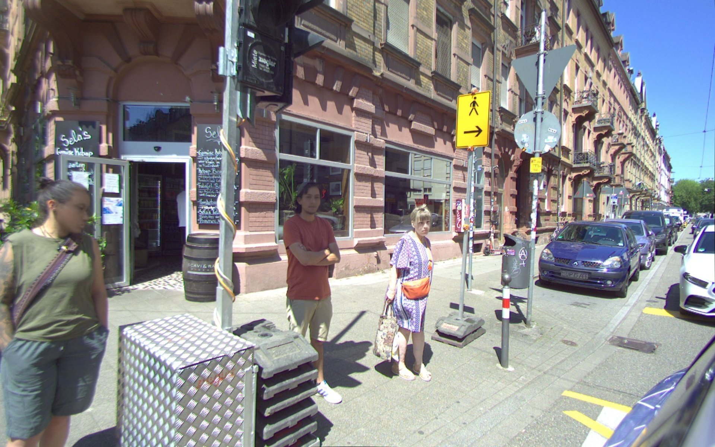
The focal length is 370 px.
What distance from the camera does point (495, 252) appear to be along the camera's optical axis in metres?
13.2

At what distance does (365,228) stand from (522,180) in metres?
11.0

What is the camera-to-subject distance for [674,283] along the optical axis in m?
8.60

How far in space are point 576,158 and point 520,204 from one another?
994 cm

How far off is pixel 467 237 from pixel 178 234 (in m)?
9.29

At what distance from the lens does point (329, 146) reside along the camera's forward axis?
8.46 m

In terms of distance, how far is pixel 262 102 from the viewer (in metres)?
2.27

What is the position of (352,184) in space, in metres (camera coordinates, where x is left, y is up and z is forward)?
(0.00, 0.72, 8.08)

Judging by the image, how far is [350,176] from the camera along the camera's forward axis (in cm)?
803

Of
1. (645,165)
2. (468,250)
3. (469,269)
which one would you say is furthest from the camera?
(645,165)

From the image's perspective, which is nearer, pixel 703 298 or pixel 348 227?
pixel 703 298

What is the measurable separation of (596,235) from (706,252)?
343cm

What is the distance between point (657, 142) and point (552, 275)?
64563 mm

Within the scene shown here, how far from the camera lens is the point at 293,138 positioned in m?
12.1

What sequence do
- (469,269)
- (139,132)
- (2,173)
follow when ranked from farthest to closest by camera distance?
(139,132), (469,269), (2,173)

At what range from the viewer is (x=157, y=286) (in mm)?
6291

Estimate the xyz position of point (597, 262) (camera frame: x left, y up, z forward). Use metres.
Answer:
(-4.69, -0.80, 7.08)

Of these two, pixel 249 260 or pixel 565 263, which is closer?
pixel 249 260

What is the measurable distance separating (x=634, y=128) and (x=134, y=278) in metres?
46.8

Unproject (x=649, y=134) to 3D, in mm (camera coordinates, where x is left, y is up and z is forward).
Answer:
(-38975, 10697, 48512)

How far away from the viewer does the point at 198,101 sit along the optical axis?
2.01 metres

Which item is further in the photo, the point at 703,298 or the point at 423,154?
the point at 423,154

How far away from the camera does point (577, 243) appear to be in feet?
25.2
